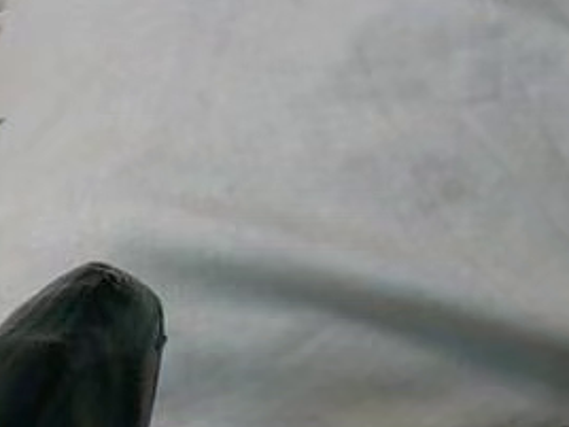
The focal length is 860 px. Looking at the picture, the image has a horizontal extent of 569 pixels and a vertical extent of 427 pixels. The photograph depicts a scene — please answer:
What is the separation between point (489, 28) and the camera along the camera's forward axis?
0.707ft

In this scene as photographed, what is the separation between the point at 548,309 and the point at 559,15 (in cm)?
8.1

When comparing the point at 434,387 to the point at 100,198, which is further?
the point at 100,198

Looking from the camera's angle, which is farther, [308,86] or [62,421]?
[308,86]

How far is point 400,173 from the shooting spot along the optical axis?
19.7 cm

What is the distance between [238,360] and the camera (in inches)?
7.53

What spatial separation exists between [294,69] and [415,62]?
3.1cm

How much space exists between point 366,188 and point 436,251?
2.2 centimetres

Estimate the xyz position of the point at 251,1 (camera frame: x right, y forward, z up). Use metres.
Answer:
(-0.009, 0.250, 0.059)

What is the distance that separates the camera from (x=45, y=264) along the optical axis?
0.211 metres

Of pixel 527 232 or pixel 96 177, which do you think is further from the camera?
pixel 96 177

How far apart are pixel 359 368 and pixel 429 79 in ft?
0.237

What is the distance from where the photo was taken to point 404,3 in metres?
0.227

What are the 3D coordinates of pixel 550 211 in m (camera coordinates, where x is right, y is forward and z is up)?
(0.059, 0.188, 0.000)

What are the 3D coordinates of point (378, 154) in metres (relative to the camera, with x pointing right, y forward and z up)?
(0.022, 0.200, 0.013)

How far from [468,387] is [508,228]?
3.6cm

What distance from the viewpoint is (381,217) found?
192 mm

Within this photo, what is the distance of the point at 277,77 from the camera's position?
22.2cm

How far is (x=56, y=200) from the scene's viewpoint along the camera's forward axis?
0.223 meters

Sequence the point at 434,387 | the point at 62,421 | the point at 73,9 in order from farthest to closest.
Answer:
the point at 73,9
the point at 434,387
the point at 62,421

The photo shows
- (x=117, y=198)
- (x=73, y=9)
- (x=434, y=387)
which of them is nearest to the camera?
(x=434, y=387)

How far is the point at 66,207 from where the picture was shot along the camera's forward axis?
219 mm
